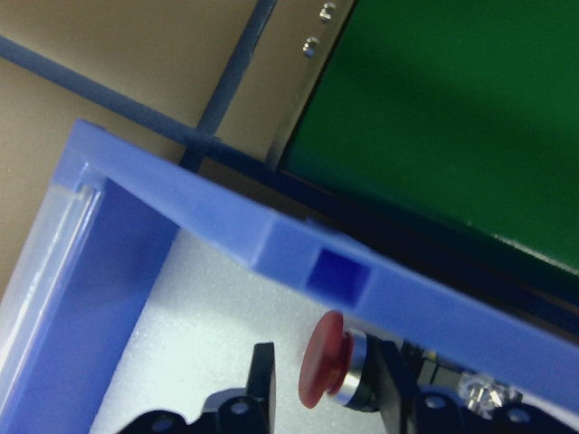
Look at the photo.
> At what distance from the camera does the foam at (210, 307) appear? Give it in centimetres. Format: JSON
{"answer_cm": 19.0}
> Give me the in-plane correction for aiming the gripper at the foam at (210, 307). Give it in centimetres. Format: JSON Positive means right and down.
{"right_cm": -5.0, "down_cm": -1.4}
